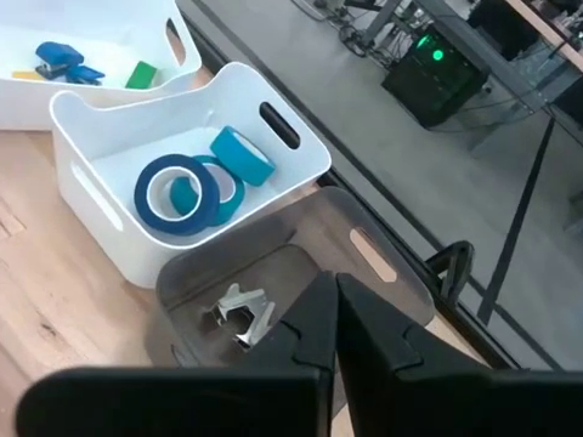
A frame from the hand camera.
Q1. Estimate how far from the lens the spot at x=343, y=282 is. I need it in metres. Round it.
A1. Around 0.10 m

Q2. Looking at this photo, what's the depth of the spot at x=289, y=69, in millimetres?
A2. Around 2338 mm

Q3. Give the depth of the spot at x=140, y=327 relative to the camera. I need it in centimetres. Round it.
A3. Around 28 cm

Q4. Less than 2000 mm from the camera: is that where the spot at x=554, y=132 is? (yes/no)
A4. No

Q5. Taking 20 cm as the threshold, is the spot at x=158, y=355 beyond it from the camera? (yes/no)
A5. Yes

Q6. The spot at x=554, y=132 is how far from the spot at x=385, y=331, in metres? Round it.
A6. Around 4.77 m

